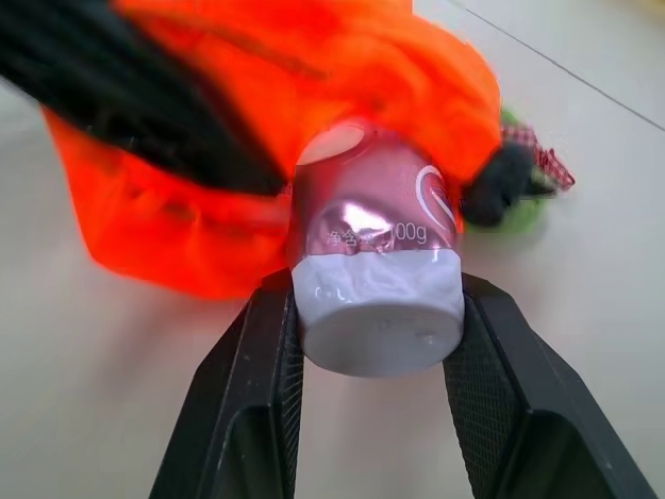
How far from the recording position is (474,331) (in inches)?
2.83

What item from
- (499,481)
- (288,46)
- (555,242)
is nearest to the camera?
(499,481)

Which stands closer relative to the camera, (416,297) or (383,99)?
(416,297)

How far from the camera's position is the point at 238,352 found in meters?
0.06

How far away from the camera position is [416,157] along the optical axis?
90 mm

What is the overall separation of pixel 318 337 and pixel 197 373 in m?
0.02

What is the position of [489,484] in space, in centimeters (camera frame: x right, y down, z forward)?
(2.5, 3.7, 6.6)

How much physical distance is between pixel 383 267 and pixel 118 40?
0.07 meters

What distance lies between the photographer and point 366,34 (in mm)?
94

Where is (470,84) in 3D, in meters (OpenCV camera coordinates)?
(0.031, -0.037, 0.095)

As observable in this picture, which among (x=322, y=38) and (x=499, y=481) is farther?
(x=322, y=38)

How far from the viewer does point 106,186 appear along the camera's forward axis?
11.5cm

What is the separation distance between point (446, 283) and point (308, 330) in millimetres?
25

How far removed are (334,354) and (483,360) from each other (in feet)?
0.08

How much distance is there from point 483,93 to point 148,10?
0.242ft

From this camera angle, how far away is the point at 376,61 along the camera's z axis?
0.307 feet

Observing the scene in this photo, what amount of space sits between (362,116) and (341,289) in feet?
0.15

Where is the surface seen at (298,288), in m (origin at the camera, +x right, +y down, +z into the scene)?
(-0.006, 0.007, 0.075)

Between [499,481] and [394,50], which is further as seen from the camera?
[394,50]

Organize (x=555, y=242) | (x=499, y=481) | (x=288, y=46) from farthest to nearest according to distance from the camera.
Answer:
(x=555, y=242), (x=288, y=46), (x=499, y=481)

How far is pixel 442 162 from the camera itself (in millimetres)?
97

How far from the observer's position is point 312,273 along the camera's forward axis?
73 mm

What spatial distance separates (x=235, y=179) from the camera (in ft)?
0.35
